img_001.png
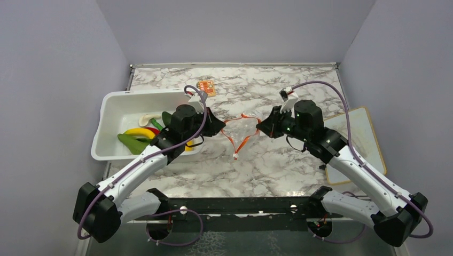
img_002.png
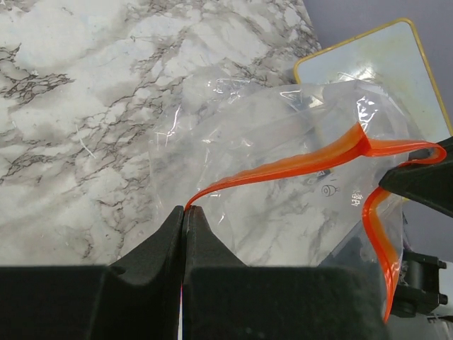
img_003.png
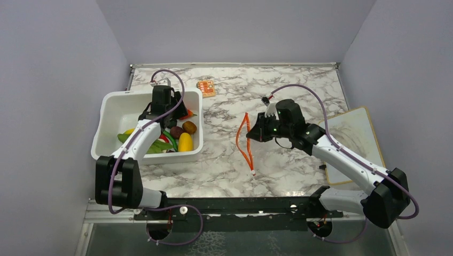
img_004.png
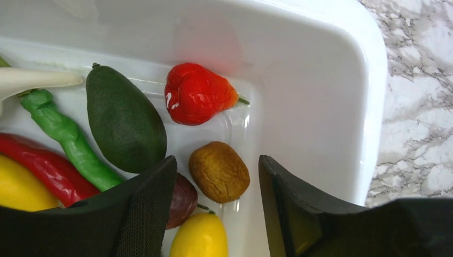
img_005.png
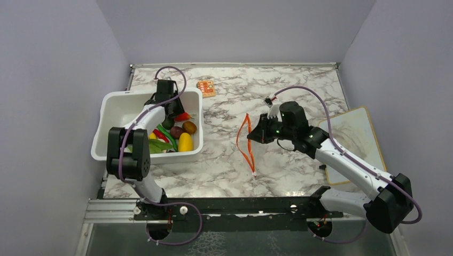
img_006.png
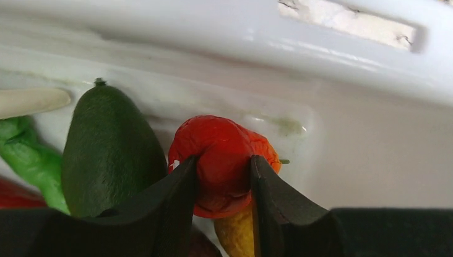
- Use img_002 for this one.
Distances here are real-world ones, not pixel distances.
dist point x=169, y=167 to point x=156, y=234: 279 millimetres
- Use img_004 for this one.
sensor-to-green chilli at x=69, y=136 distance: 205 millimetres
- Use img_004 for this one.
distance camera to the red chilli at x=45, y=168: 196 millimetres
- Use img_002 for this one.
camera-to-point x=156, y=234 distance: 101 millimetres
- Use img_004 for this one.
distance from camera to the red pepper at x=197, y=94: 200 millimetres
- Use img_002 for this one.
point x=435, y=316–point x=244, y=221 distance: 285 millimetres
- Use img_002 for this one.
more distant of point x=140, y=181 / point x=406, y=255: point x=406, y=255
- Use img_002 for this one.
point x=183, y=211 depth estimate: 134 millimetres
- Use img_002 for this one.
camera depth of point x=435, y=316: 433 millimetres
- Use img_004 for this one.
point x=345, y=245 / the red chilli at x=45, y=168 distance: 234 millimetres
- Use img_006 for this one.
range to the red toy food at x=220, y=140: 138 millimetres
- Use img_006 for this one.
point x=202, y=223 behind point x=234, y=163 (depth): 74 millimetres
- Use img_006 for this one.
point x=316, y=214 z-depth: 71 millimetres
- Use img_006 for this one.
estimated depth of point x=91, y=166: 146 millimetres
